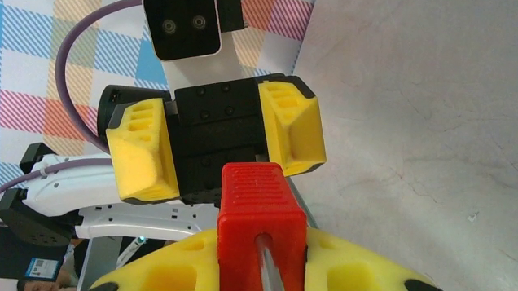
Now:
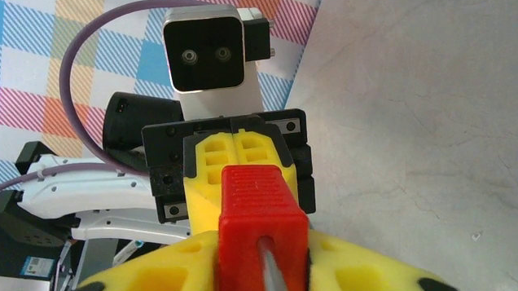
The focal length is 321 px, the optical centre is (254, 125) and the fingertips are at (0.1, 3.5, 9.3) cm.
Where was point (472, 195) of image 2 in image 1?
[468, 177]
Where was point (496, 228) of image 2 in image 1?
[491, 208]
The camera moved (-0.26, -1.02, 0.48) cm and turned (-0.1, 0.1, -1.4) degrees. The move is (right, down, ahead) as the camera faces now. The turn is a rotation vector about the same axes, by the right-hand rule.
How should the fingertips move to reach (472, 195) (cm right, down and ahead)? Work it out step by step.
Match in image 1: (468, 177)
Lens distortion: small
Without the rotation = (468, 177) rotated by (0.1, -0.1, 1.4) degrees = (466, 182)
Shift in y = 182 - 195 = -13 px
Pixels from centre = 182 - 125 = 57 px
Depth = (focal length × move down - pixels from centre × move ahead) / shift = (321 × (-1.02) - 57 × 0.48) / (-13) = (-327.42 - 27.36) / (-13) = -354.78 / (-13) = 27.3 cm
Right of the camera ≈ 18.8 cm
Down from the camera ≈ 5.9 cm
From the fingertips = (right, down, depth) - fingertips = (18.8, 5.9, 27.3) - (0.1, 3.5, 9.3) = (18.7, 2.4, 18.0) cm
Between the fingers? no
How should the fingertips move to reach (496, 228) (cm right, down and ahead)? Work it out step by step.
Match in image 1: (491, 208)
Lens distortion: small
Without the rotation = (491, 208) rotated by (0.1, -0.1, 1.4) degrees = (488, 213)
Shift in y = 213 - 228 = -15 px
Pixels from centre = 213 - 125 = 88 px
Depth = (focal length × move down - pixels from centre × move ahead) / shift = (321 × (-1.02) - 88 × 0.48) / (-15) = (-327.42 - 42.24) / (-15) = -369.66 / (-15) = 24.6 cm
Right of the camera ≈ 18.8 cm
Down from the camera ≈ 8.0 cm
From the fingertips = (right, down, depth) - fingertips = (18.8, 8.0, 24.6) - (0.1, 3.5, 9.3) = (18.7, 4.5, 15.3) cm
Between the fingers? no
